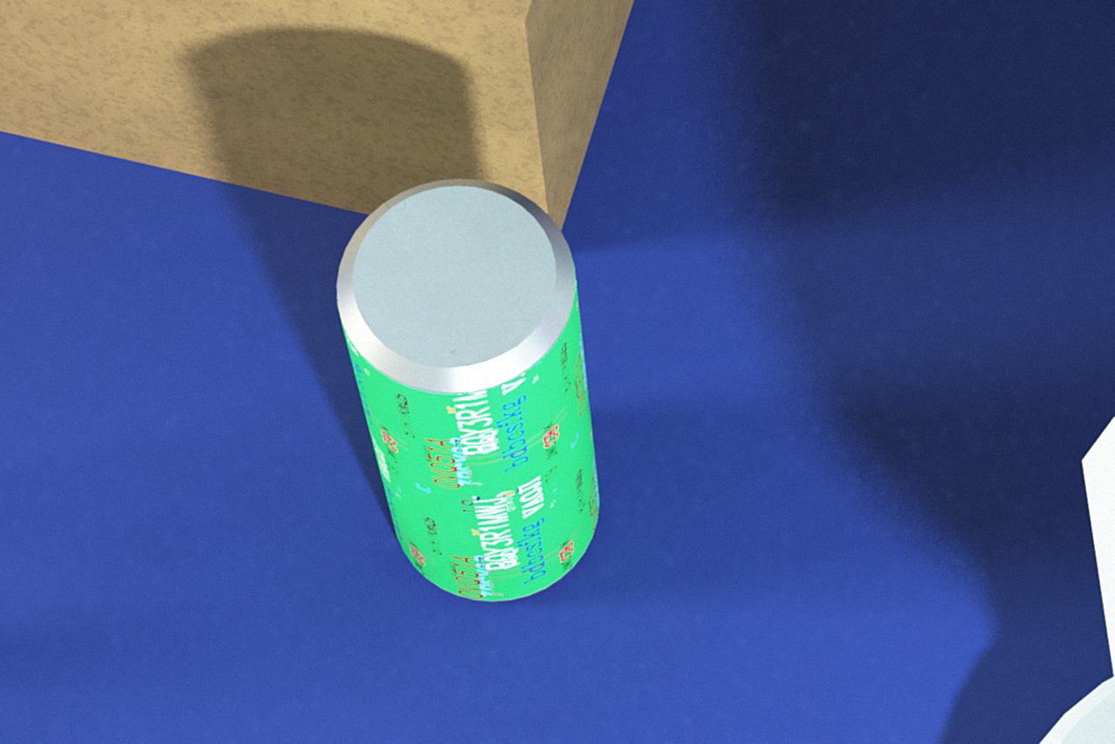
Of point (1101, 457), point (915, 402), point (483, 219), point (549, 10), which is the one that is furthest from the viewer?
point (915, 402)

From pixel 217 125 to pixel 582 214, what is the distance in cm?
10.0

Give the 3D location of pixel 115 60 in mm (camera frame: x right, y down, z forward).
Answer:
(-114, -80, 833)

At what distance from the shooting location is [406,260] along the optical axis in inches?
28.16

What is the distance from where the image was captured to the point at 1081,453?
832 mm

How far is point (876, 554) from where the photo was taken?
823 millimetres

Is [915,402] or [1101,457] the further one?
[915,402]

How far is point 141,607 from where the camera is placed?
32.60 inches

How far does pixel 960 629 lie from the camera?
814 millimetres

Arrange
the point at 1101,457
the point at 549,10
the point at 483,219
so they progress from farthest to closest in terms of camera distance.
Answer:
the point at 549,10
the point at 483,219
the point at 1101,457

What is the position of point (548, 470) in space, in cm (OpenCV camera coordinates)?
(-0.2, 2.3, 76.0)

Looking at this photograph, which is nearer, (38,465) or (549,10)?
(549,10)

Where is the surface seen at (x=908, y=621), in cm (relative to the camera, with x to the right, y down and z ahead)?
(8.9, 6.3, 81.5)

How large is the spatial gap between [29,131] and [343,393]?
0.119 meters

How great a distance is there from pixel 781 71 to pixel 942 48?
0.045 m

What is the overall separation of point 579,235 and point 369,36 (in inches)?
4.24

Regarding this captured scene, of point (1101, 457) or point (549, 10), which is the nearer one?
point (1101, 457)

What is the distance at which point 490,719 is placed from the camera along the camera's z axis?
31.90 inches

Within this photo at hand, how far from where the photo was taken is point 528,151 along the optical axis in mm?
814

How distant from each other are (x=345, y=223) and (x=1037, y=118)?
189 millimetres

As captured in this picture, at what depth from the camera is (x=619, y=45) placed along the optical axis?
0.891 metres

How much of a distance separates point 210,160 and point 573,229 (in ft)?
0.326

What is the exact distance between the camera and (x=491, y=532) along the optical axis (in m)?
0.778
